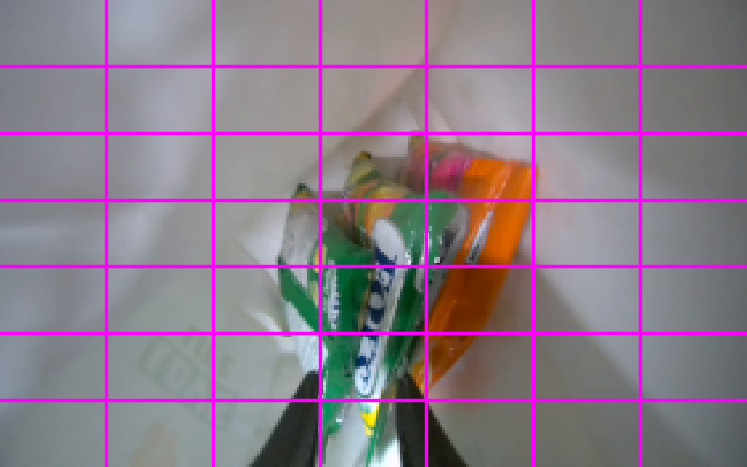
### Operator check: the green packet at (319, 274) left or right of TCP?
left

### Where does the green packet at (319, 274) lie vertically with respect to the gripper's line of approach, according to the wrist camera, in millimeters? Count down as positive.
-16

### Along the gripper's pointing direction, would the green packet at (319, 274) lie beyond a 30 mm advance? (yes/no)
yes

